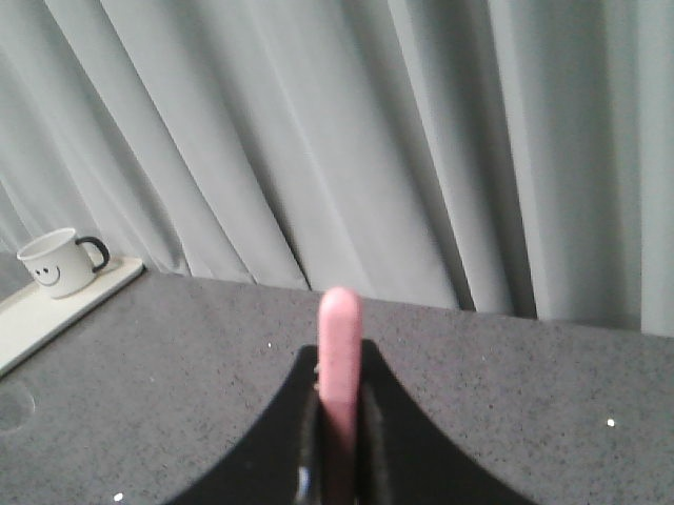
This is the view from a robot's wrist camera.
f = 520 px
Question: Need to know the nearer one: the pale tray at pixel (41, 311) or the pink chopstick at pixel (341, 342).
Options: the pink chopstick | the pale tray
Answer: the pink chopstick

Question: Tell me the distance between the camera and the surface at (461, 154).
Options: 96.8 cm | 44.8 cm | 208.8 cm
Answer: 44.8 cm

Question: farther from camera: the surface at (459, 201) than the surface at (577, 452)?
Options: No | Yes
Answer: Yes

